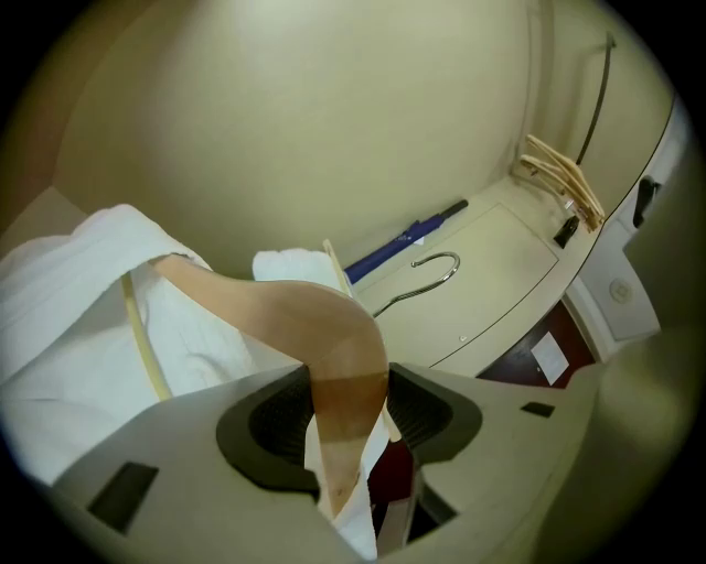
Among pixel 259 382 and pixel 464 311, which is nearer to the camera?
pixel 259 382

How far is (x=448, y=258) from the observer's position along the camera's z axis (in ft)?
1.897

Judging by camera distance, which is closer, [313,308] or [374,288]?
[313,308]

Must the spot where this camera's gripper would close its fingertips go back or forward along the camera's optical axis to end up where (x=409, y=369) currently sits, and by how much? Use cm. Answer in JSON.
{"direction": "back", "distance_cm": 3.2}

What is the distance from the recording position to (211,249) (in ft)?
1.160

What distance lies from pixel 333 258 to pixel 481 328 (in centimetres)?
52.2

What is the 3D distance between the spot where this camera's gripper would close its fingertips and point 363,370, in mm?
30

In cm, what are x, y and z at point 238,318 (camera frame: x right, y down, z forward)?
(-6.1, 2.1, 8.2)

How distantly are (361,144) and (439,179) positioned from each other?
0.326 metres

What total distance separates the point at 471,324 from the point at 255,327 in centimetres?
61.2

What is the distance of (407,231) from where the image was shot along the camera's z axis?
576 mm

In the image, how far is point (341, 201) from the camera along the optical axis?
16.34 inches

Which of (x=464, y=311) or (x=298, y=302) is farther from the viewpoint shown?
(x=464, y=311)

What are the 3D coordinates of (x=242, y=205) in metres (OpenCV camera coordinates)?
(-0.237, -0.167, 0.315)

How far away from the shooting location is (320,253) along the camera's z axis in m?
0.364

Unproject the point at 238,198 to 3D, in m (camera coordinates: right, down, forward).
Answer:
(-0.237, -0.177, 0.300)

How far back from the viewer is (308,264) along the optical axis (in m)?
0.312

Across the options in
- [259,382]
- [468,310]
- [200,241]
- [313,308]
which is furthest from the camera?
[468,310]

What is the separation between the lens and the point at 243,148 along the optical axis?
22.9 centimetres

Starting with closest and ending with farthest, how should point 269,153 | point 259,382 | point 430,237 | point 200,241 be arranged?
point 259,382 < point 269,153 < point 200,241 < point 430,237

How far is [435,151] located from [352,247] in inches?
15.89

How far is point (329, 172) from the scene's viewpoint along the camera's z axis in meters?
0.341

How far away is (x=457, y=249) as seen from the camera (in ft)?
1.890

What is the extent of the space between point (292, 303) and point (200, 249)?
439 millimetres

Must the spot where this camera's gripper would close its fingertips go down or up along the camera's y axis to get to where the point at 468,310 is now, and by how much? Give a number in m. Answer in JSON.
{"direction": "down", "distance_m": 0.047}

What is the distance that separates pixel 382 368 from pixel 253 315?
7.5cm

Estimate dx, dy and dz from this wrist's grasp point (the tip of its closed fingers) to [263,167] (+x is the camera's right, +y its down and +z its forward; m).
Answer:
(-0.180, -0.280, 0.166)
